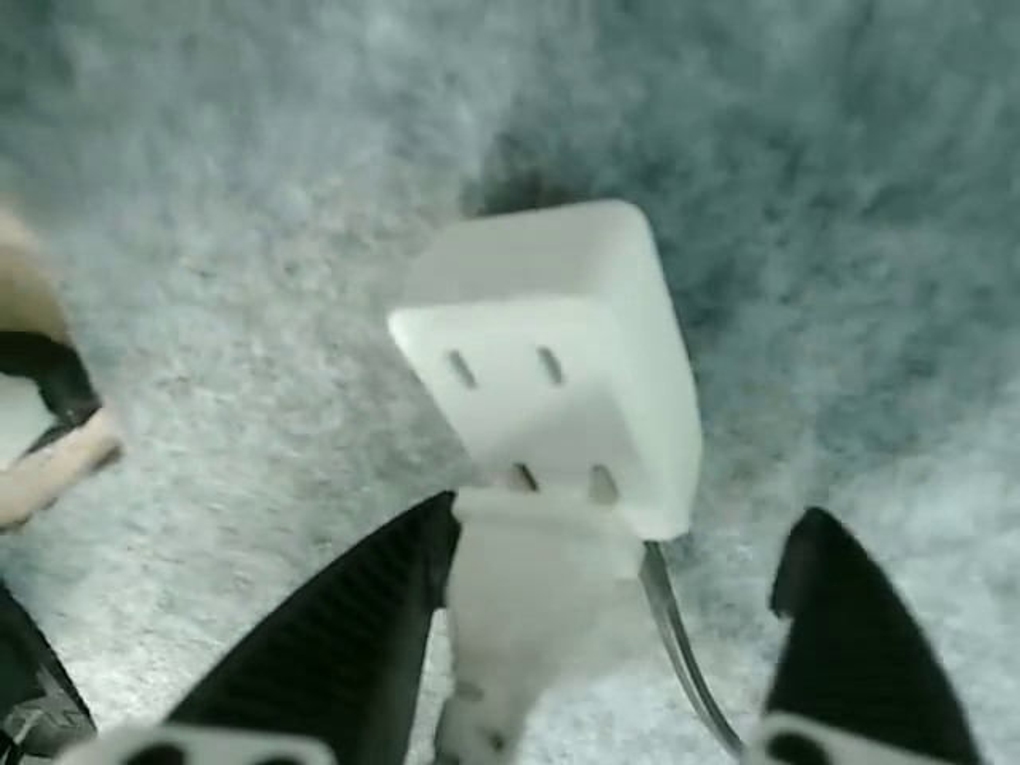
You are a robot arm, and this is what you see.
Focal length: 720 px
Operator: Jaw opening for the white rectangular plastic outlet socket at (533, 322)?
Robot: about 3.5 cm
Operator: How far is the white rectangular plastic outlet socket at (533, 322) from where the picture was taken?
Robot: about 8.0 cm
